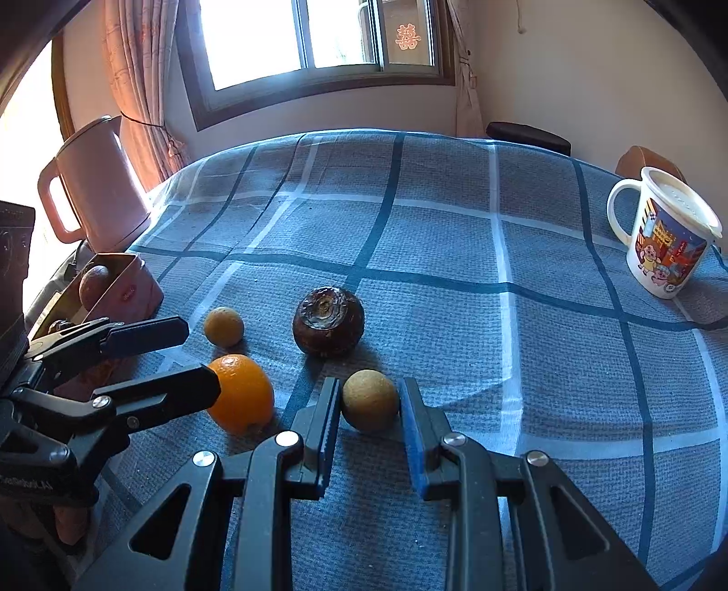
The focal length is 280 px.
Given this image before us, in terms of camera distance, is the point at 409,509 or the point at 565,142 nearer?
the point at 409,509

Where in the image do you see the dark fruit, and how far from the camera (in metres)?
(329, 322), 0.142 metres

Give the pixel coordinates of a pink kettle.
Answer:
[91, 182]

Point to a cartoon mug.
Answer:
(662, 236)

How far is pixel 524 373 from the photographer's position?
126mm

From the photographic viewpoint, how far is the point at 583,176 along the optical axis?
0.681 feet

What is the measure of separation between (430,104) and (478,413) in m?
2.098

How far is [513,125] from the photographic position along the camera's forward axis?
1.435 m

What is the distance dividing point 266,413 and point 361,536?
7.1cm

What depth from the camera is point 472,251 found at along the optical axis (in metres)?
0.204

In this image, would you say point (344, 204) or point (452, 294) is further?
point (344, 204)

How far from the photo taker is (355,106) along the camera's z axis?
1.216 metres

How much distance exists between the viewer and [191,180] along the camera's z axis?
0.344 m

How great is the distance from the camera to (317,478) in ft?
0.221

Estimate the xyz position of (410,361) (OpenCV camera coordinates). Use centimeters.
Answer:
(2.3, 2.5, 14.5)

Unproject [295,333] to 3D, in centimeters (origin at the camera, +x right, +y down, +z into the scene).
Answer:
(-3.9, 1.1, 14.8)

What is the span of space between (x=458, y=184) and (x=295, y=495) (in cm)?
28.2

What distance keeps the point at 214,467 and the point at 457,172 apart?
29.9cm

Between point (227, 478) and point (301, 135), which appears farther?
point (301, 135)

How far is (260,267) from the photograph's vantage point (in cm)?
21.0
